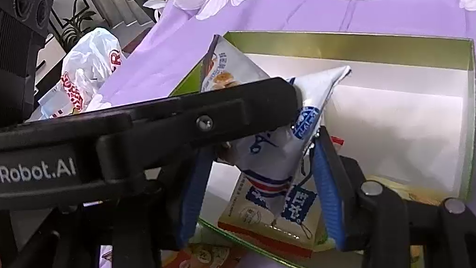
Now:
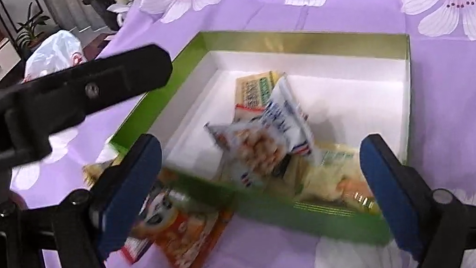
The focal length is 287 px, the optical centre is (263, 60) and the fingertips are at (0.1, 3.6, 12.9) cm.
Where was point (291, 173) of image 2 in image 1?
[312, 220]
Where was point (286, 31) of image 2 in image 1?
[329, 33]
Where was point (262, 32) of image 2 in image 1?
[303, 33]
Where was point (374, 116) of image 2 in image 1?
[422, 135]
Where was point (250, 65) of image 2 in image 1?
[288, 71]
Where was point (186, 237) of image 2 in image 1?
out of view
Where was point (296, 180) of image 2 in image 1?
[317, 229]
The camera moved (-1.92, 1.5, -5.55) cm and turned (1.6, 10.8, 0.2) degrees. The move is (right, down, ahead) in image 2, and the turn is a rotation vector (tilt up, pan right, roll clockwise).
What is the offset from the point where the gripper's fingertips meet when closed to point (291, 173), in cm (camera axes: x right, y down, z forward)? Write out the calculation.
Same point in image 1: (312, 220)
Lens distortion: too large to triangulate
Estimated depth ~ 22.1 cm
Right of the camera ~ 2.3 cm
Down from the camera ~ 9.2 cm
From the fingertips = (right, down, depth) - fingertips = (2.3, 9.2, 22.1) - (0.1, 3.6, 12.9) = (2.2, 5.6, 9.2) cm
Is that point where the fingertips would close? no
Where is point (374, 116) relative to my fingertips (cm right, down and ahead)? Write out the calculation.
Same point in image 1: (422, 135)
Lens distortion: too large to triangulate
Estimated depth ~ 28.9 cm
Right of the camera ~ 11.9 cm
Down from the camera ~ 5.9 cm
From the fingertips = (right, down, depth) - fingertips = (11.9, 5.9, 28.9) - (0.1, 3.6, 12.9) = (11.8, 2.3, 16.0) cm
Is that point where the fingertips would close? no
